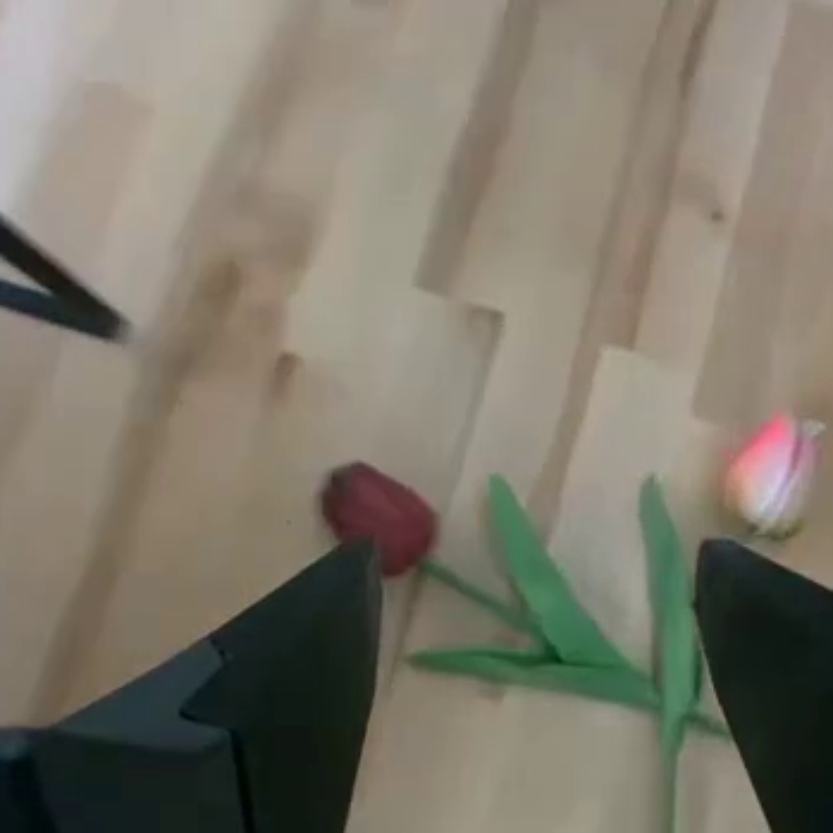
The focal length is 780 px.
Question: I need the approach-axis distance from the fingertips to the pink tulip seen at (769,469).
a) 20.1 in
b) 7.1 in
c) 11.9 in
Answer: b

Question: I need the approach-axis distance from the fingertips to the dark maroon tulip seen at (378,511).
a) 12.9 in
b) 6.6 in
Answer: b

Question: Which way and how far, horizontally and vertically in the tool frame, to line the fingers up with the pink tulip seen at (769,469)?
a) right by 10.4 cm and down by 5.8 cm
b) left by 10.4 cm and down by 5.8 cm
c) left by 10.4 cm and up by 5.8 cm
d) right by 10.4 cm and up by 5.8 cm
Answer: a

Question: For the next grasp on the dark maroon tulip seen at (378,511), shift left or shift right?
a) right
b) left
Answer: b

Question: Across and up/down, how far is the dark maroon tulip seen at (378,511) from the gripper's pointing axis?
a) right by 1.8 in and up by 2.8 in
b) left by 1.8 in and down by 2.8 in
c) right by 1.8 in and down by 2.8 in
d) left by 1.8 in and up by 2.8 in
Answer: b

